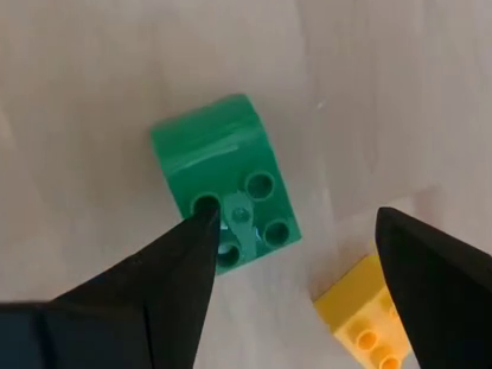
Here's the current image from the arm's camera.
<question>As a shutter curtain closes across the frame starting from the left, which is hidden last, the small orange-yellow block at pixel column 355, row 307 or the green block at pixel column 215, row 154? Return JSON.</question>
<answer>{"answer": "the small orange-yellow block"}</answer>
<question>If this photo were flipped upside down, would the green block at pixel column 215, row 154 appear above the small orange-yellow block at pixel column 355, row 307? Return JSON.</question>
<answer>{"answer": "no"}</answer>
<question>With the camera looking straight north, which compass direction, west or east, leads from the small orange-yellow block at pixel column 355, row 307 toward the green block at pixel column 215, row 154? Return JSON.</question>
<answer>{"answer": "west"}</answer>
